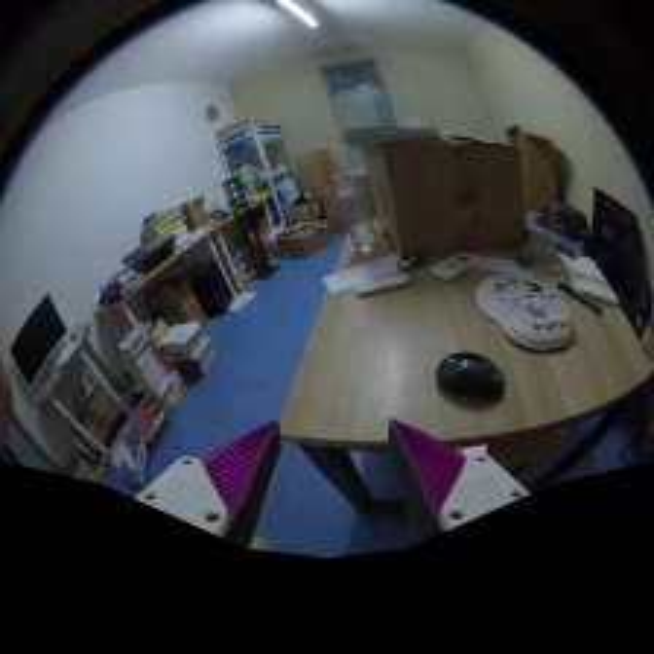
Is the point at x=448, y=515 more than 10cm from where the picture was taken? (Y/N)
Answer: N
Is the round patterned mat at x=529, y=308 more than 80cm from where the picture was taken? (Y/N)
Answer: N
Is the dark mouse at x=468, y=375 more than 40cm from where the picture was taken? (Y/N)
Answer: N
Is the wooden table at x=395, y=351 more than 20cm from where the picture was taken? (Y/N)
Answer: Y
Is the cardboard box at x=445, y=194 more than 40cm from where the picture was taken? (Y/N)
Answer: Y
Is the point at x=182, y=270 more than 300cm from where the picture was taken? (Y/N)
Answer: N
